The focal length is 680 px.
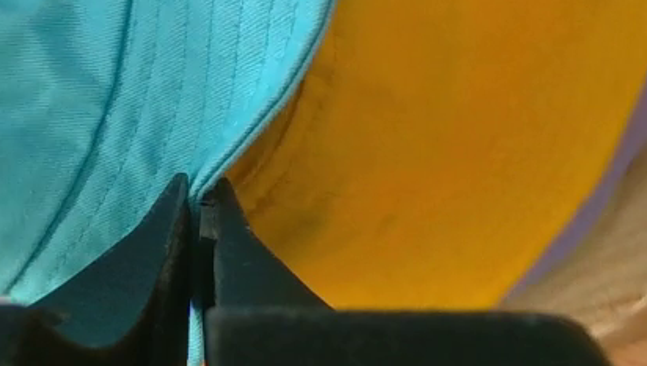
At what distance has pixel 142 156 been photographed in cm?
14.8

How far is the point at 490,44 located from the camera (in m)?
0.174

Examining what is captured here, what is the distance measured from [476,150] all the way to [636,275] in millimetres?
115

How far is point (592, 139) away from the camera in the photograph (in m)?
0.178

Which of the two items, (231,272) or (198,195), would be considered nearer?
(231,272)

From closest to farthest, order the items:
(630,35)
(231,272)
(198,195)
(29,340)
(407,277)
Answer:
(29,340), (231,272), (198,195), (630,35), (407,277)

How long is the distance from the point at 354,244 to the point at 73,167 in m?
0.077

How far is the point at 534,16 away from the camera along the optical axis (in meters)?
0.173

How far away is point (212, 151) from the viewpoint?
0.144 metres

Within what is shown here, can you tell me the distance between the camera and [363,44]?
16.5 centimetres

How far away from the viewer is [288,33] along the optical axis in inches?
5.57

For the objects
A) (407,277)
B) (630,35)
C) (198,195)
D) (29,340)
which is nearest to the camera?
(29,340)

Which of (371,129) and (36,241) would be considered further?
(371,129)

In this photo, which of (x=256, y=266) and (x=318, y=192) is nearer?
(x=256, y=266)

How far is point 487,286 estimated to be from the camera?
0.639 feet

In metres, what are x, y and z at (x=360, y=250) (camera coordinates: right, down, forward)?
(0.009, 0.018, 0.186)

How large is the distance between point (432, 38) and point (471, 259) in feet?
0.202

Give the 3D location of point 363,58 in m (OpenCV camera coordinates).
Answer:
(0.010, -0.031, 0.166)

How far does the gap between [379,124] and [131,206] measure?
0.065 m

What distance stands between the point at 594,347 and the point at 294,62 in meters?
0.107

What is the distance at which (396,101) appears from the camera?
0.172 meters

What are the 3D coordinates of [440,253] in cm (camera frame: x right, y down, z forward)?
(3.1, 1.8, 19.1)
